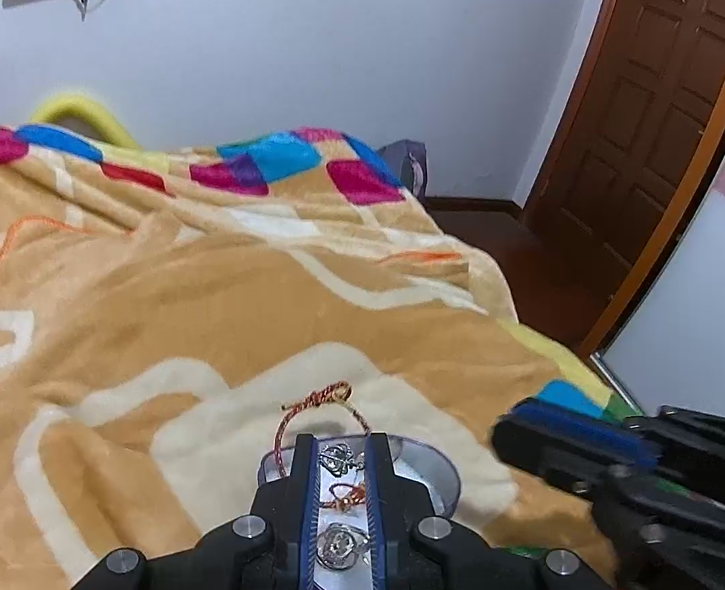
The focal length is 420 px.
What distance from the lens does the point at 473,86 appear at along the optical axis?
160.0 centimetres

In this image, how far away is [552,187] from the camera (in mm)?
1948

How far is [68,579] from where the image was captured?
0.118 meters

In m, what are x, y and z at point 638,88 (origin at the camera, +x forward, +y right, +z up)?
(1.396, 1.233, 0.967)

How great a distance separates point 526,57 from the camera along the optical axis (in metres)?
1.590

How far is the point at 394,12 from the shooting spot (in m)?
1.235

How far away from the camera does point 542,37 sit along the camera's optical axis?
153.9 centimetres

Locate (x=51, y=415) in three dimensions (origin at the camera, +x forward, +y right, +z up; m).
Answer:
(0.182, -0.179, -0.063)

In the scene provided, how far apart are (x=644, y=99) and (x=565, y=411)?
195.2 cm

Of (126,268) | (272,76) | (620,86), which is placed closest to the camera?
(126,268)

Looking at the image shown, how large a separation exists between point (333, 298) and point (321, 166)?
0.411 meters

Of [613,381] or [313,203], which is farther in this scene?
[613,381]

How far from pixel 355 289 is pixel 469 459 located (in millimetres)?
160

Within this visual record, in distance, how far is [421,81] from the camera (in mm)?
1482

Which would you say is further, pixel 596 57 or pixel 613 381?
pixel 596 57

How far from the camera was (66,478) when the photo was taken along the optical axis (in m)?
0.158

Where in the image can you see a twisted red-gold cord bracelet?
[317,398]

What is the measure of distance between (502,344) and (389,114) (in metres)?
1.402
